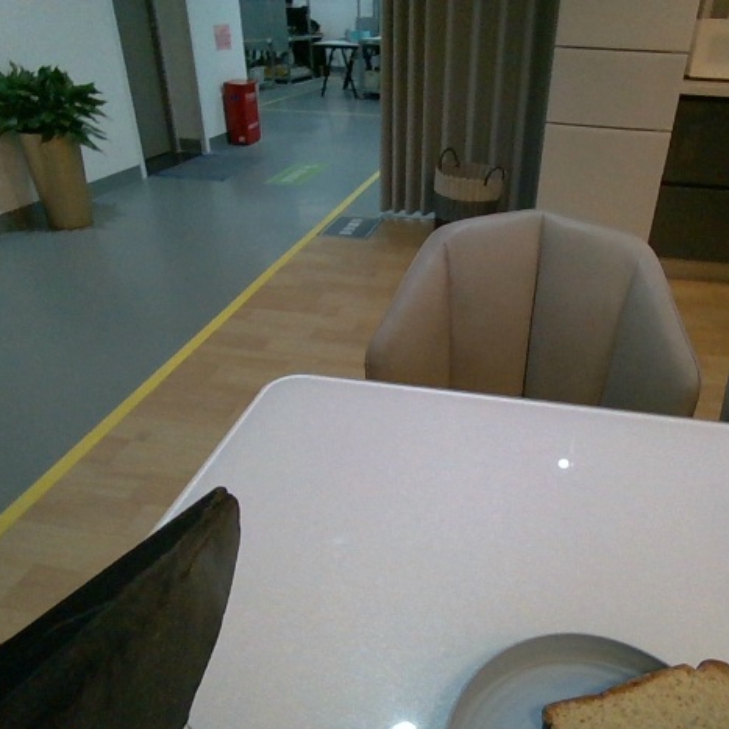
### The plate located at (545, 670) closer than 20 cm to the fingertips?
no

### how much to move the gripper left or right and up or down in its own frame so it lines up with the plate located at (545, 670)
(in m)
0.073 m to the right, 0.343 m down

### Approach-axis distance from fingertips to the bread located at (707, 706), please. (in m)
0.162 m

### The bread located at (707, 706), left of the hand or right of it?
right

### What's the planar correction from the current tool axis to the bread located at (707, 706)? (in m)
0.167 m to the right, 0.308 m down

